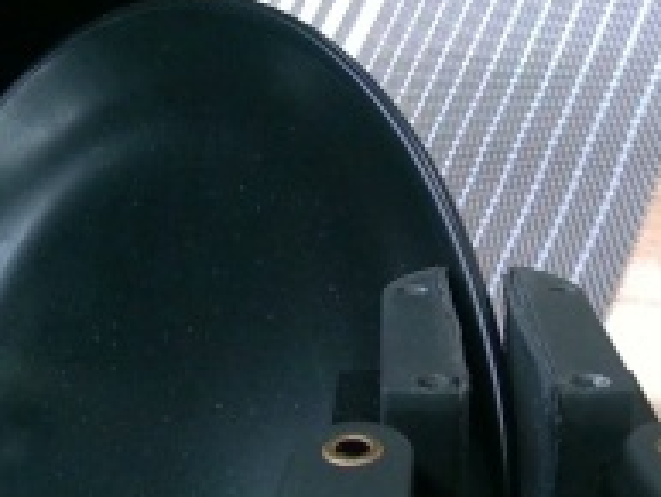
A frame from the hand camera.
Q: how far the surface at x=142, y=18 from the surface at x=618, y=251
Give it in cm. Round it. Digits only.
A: 14
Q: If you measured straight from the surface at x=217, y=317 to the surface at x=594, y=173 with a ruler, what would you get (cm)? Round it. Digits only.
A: 11
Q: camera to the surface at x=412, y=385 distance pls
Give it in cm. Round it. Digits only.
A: 8
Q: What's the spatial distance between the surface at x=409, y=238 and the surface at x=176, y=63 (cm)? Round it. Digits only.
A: 10
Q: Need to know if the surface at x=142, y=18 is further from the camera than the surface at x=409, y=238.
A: Yep
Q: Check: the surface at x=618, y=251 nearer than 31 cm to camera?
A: Yep
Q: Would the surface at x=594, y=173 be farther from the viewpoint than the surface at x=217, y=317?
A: Yep
